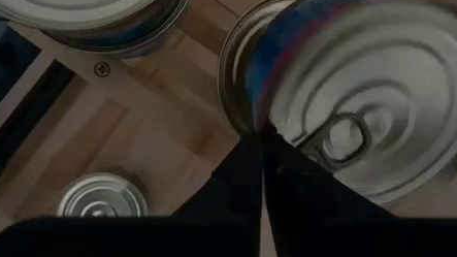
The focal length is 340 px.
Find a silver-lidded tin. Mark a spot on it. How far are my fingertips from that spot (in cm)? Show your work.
Where the fingertips would meet: pixel (267, 151), depth: about 11.0 cm
Silver-lidded tin: pixel (102, 196), depth: about 30.5 cm
Forward = object depth - fingertip depth = 30.5 - 11.0 = 19.5 cm
Right of the fingertips: about -13.3 cm
Down from the fingertips: about 7.6 cm
Straight-line distance = sqrt(forward^2 + right^2 + down^2) = sqrt(19.5^2 + (-13.3)^2 + 7.6^2) = 24.8 cm
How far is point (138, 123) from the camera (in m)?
0.352
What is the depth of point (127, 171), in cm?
34.7
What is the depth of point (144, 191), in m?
0.349
